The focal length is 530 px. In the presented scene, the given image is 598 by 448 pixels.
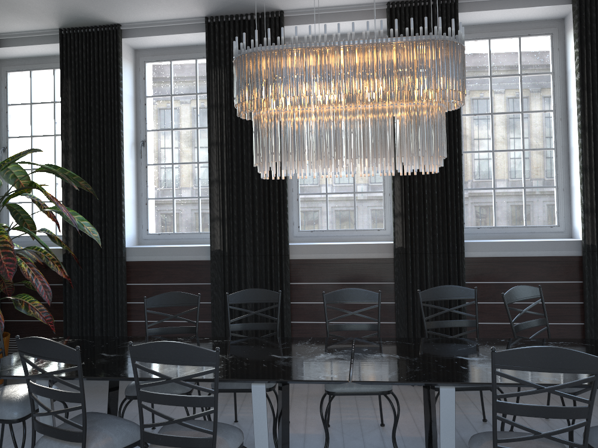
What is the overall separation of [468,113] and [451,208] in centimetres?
99

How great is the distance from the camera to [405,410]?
4.01 metres

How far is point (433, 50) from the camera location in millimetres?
2646

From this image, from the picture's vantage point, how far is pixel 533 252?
448 centimetres

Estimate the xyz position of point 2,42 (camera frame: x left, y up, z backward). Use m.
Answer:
(2.92, 1.79, -5.16)

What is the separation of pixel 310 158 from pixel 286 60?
0.52 metres

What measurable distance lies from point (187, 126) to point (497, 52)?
9.99 ft

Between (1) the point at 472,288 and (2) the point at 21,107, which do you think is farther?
(2) the point at 21,107

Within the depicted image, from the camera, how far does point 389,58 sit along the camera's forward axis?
266 cm

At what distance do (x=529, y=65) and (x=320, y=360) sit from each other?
3.54 m

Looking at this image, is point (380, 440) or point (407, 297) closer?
point (380, 440)

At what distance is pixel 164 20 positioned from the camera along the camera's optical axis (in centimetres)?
482

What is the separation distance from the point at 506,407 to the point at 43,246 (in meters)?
3.80

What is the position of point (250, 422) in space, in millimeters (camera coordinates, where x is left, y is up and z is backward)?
(350, -1420, -3853)

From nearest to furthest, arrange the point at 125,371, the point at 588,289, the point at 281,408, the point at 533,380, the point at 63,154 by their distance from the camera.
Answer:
the point at 533,380 < the point at 125,371 < the point at 281,408 < the point at 588,289 < the point at 63,154

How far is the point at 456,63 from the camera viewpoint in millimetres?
2679

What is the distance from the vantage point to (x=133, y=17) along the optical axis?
4741 mm

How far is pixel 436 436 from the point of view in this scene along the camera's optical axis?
10.5 ft

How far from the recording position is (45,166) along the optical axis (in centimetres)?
418

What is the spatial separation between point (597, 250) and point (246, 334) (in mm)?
3048

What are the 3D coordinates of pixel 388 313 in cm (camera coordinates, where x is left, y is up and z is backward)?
(-78, -78, -467)

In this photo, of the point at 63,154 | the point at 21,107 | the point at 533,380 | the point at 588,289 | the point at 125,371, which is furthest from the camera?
the point at 21,107

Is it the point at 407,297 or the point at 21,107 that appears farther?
the point at 21,107
